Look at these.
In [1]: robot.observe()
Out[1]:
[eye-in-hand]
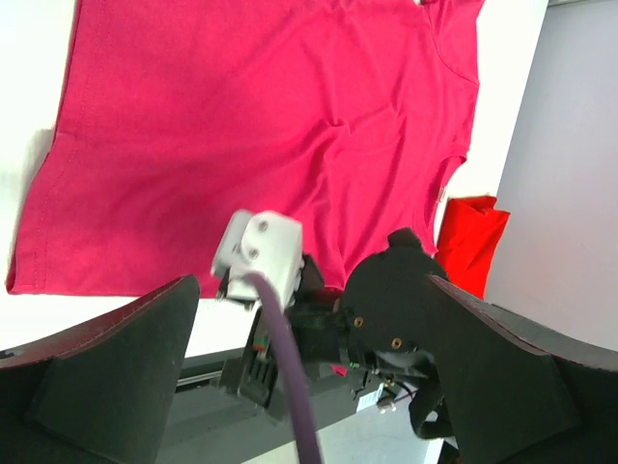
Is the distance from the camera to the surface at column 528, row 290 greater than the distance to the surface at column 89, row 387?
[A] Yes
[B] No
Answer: A
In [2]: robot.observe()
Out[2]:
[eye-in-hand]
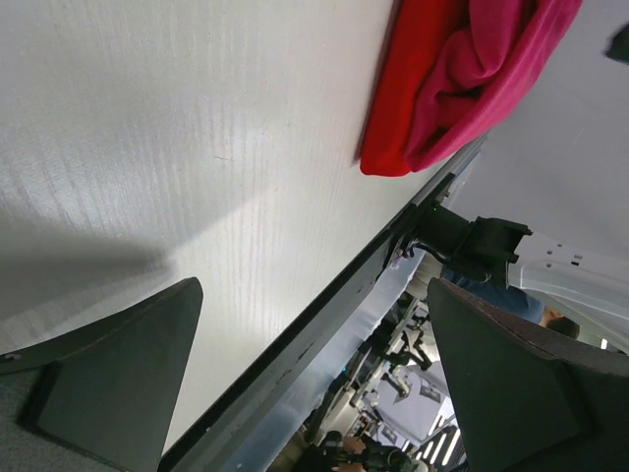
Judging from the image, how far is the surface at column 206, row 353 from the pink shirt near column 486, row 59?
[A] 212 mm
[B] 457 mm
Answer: A
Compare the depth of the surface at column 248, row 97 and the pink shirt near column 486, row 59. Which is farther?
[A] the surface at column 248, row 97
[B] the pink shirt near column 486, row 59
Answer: B
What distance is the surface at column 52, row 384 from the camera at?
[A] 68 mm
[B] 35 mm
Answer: A
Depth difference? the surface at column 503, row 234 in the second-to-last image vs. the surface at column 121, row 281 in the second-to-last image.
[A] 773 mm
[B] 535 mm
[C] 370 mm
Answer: B
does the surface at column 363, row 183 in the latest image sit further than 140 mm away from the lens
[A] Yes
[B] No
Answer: A
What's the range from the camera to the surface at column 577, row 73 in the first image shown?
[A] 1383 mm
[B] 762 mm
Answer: B
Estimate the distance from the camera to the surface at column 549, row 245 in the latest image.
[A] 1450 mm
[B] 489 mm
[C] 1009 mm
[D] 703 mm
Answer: B
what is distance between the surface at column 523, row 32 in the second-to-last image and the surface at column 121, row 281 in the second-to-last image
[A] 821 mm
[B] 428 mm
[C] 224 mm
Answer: A
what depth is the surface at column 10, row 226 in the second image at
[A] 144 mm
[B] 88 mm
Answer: B
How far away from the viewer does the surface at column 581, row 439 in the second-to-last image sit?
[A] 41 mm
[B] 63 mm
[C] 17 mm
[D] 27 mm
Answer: B
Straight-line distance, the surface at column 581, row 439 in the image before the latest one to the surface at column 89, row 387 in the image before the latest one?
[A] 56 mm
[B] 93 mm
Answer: B
